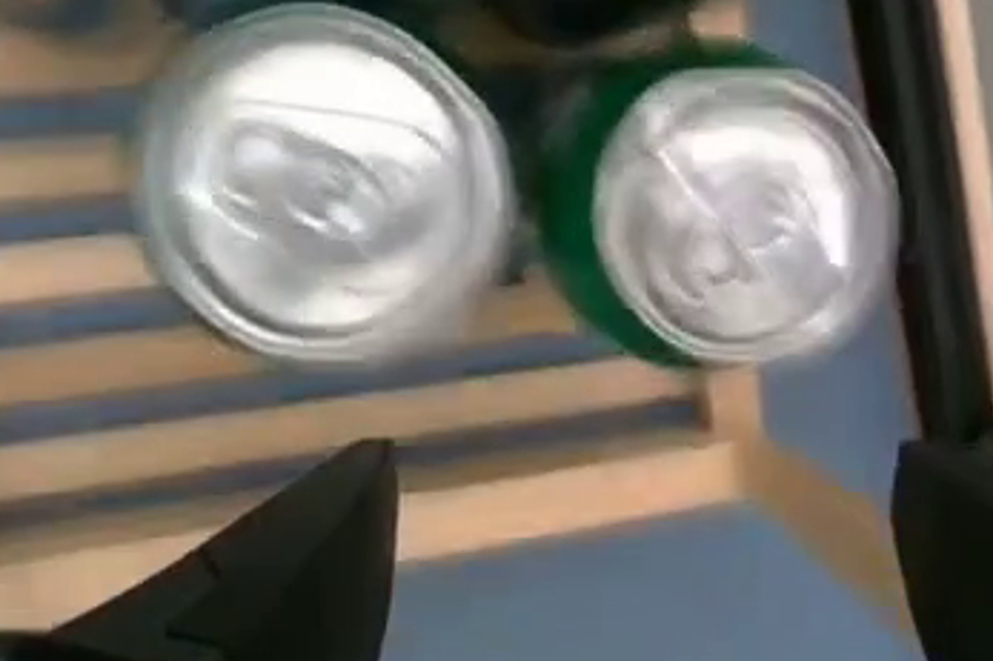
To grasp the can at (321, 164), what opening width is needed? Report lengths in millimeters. 60 millimeters
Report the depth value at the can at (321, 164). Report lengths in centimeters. 15.2 centimeters
